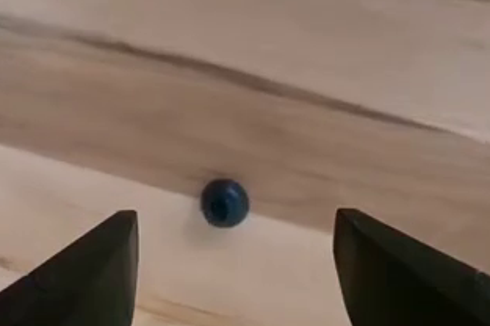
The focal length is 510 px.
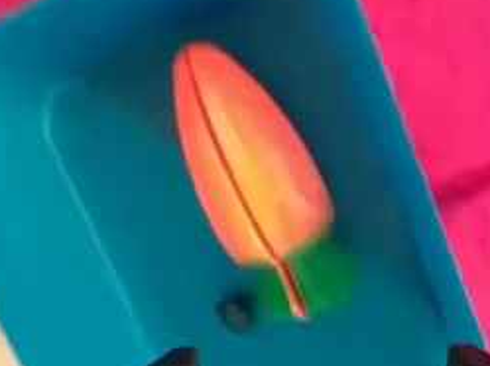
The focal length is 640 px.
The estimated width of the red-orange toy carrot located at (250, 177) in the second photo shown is 3.7 cm.
